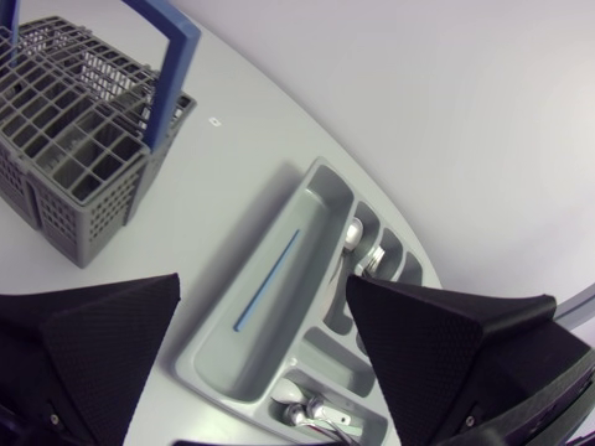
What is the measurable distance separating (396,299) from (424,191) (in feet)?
2.093

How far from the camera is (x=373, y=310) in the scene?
3.36 inches

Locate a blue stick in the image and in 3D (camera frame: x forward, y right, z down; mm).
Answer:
(268, 279), at (326, -33, 66)

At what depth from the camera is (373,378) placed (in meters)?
0.299

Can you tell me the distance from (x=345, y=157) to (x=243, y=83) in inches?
10.73

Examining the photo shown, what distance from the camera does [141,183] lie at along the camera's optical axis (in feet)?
0.647

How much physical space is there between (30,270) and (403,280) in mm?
541

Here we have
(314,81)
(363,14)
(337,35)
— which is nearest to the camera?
(363,14)

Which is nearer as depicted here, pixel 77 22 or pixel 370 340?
pixel 370 340

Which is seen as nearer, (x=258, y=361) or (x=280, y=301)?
(x=258, y=361)

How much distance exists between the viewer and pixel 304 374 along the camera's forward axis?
0.253 meters

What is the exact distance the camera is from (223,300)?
235mm

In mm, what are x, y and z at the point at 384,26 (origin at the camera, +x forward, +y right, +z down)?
(453, 191, -393)

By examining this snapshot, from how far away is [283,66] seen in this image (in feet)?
1.901

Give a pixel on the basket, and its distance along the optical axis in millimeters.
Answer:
(56, 138), 121 millimeters

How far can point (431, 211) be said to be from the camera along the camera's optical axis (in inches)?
25.89

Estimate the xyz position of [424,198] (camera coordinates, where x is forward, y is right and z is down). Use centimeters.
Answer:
(64.7, 31.6, -5.6)

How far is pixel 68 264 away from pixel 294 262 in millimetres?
267

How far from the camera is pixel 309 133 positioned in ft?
1.854
